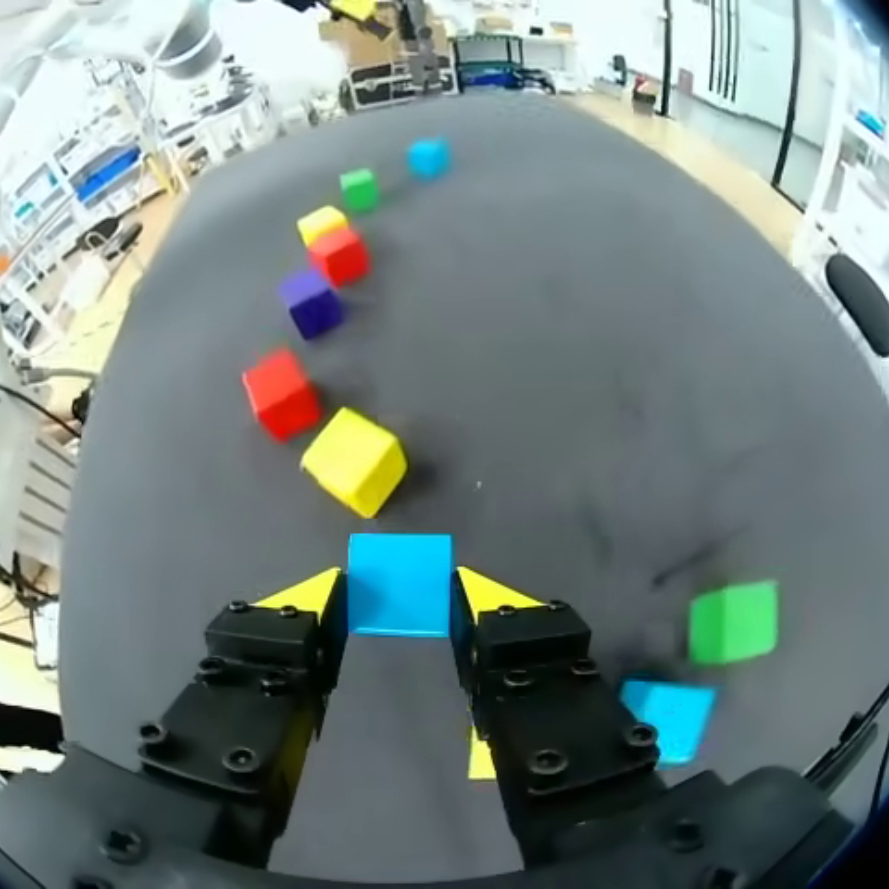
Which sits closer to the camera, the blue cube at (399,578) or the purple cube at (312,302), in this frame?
That's the blue cube.

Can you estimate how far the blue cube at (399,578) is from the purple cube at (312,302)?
roughly 17.5 centimetres

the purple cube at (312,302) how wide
Looks like 3.1 centimetres.

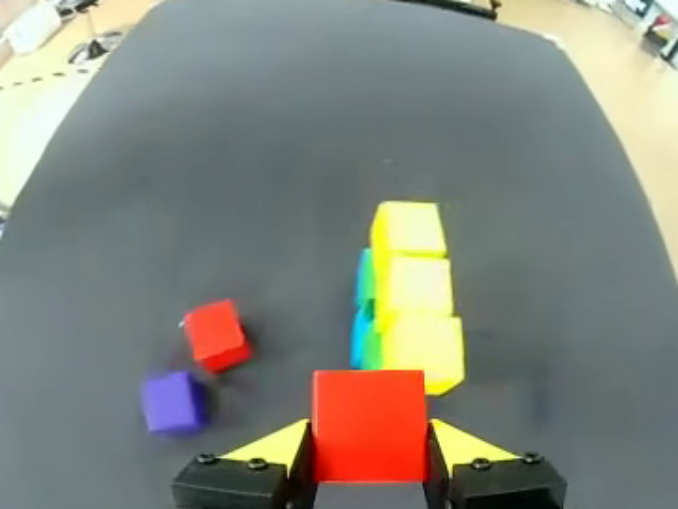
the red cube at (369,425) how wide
Looks like 3.1 centimetres.

